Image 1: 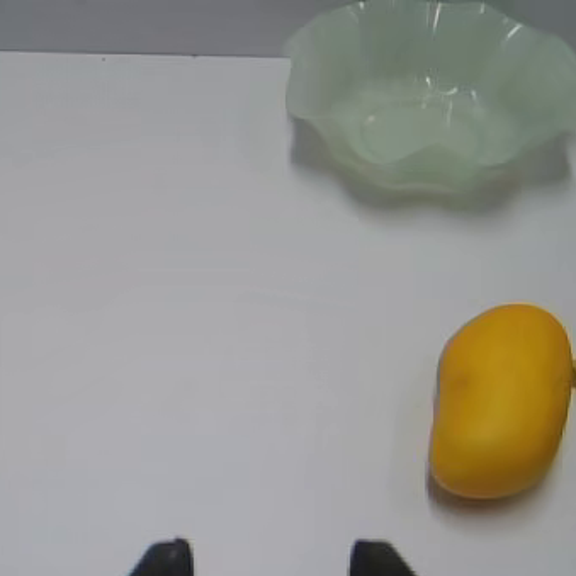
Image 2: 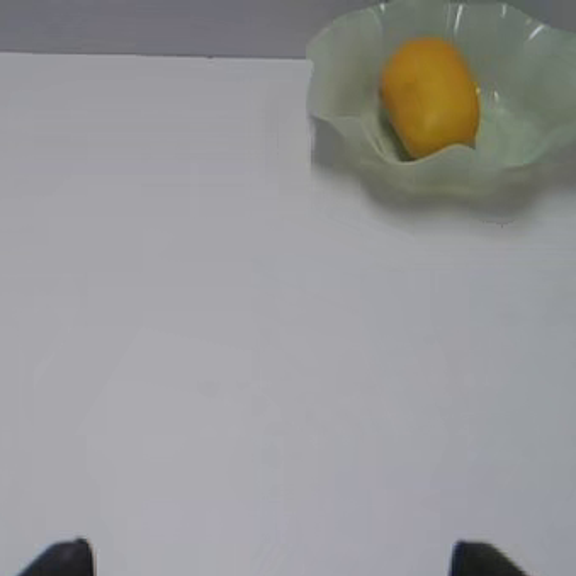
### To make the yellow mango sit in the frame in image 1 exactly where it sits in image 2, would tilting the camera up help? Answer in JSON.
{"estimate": "no"}

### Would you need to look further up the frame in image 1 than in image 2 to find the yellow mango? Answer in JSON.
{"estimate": "no"}

